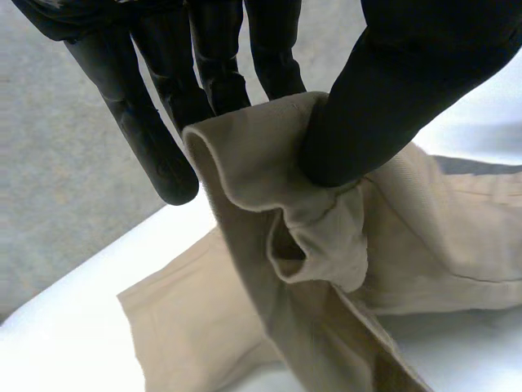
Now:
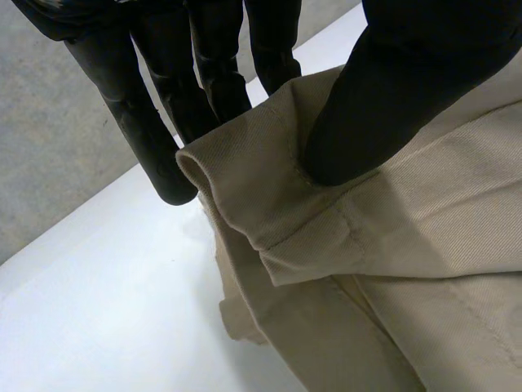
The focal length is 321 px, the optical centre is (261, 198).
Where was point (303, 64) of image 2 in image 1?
hidden
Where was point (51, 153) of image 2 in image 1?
[70, 213]
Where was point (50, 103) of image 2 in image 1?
[74, 171]
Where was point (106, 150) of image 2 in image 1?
[116, 210]
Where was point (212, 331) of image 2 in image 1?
[194, 366]
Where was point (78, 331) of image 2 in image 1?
[85, 370]
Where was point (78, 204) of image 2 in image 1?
[88, 257]
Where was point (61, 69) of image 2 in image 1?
[86, 144]
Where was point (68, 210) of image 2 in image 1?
[78, 262]
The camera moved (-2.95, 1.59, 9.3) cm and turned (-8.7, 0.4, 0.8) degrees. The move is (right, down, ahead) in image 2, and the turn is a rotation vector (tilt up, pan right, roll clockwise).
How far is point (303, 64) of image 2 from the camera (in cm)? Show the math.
In image 1: hidden, so can't triangulate
Depth ≈ 64.8 cm
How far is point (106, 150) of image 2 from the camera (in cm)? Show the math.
In image 1: (116, 210)
Lens distortion: small
Corrected for the turn = (116, 210) rotated by (8.7, -0.4, -0.8) degrees = (112, 163)
Parallax in y = 163 - 150 = 13 px
Pixels from centre = 163 - 198 = -35 px
Depth = (focal length × move down - pixels from centre × move ahead) / parallax = (321 × 1.59 - (-35) × 9.3) / 13 = (510.39 - (-325.5)) / 13 = 835.89 / 13 = 64.3 cm
